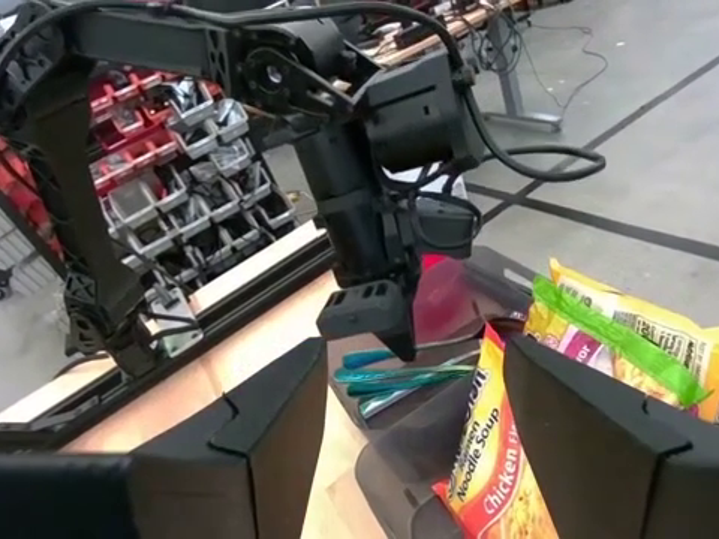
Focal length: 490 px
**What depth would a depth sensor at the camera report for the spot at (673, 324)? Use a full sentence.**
The photo places the spot at (673, 324) at a depth of 25.3cm.

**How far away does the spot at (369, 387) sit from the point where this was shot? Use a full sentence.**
From the look of it, the spot at (369, 387) is 45.0cm from the camera.

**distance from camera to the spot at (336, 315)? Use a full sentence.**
The spot at (336, 315) is at a depth of 31.4cm.

